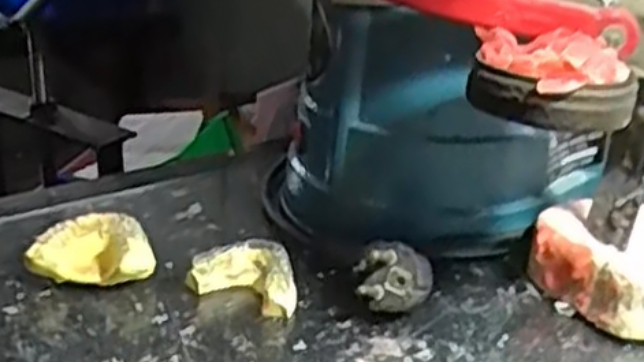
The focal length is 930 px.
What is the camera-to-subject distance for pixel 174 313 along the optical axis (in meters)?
0.48

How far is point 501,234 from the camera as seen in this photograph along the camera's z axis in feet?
1.75

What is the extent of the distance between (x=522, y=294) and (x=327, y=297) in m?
0.11

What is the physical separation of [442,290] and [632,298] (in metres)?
0.10

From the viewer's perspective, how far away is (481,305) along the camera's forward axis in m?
0.50

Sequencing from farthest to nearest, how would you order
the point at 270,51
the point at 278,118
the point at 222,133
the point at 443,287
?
the point at 270,51, the point at 222,133, the point at 278,118, the point at 443,287

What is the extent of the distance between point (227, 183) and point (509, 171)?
0.19 metres

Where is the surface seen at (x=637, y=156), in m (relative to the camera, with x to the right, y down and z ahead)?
(0.159, -0.012, 0.470)

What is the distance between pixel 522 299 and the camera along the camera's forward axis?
1.662 feet

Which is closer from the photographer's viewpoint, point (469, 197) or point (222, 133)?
point (469, 197)

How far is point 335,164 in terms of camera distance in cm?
54.2

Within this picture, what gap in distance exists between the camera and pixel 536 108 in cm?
40.5

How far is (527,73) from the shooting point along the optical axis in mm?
409

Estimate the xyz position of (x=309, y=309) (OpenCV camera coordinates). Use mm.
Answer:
(-6, 67, 483)

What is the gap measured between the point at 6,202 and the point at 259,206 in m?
0.16

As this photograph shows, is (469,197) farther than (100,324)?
Yes

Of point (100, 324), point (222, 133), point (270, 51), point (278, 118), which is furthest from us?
point (270, 51)

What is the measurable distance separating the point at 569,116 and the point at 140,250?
0.761ft

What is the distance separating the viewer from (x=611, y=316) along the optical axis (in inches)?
18.52

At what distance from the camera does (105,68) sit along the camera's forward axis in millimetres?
1267

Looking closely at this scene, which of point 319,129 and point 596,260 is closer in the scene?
point 596,260

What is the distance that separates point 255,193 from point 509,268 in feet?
0.57

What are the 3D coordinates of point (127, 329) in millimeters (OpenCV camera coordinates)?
(-96, 74, 461)
